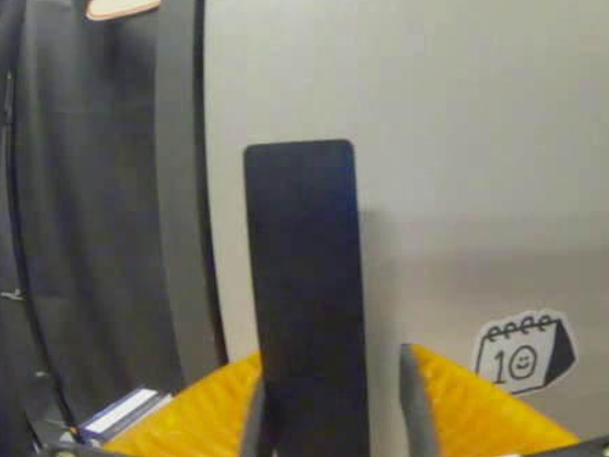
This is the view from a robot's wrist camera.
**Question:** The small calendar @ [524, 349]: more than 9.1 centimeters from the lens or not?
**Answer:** yes

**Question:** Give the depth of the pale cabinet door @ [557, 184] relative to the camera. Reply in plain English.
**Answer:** The z-distance from the camera to the pale cabinet door @ [557, 184] is 13 centimeters.

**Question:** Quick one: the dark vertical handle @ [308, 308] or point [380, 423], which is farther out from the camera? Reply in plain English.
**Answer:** Depth comparison of point [380, 423] and the dark vertical handle @ [308, 308]: the farther is point [380, 423].

